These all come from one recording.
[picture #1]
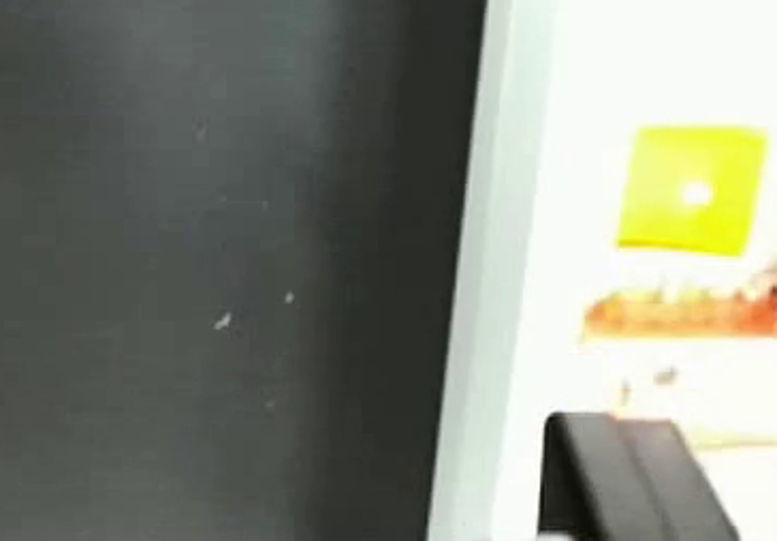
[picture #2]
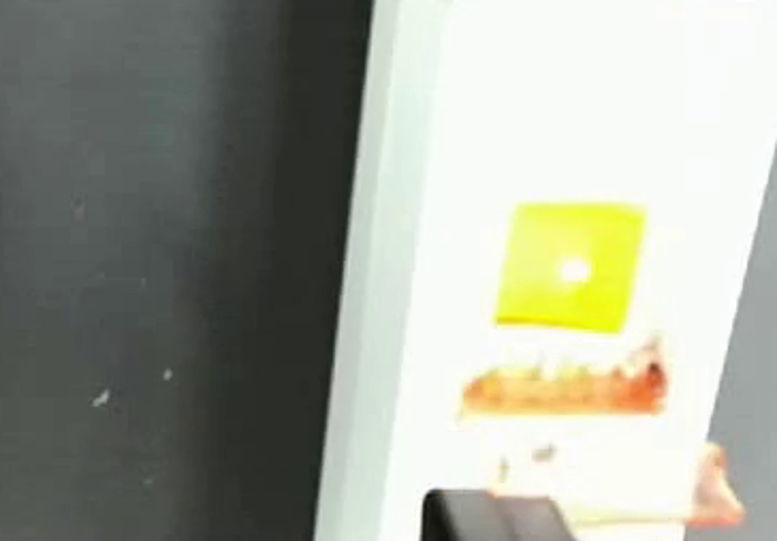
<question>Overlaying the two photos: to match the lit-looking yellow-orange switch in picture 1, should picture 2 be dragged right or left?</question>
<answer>Right</answer>
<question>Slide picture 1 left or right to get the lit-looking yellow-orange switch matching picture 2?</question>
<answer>Left</answer>
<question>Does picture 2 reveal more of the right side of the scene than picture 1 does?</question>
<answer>Yes</answer>
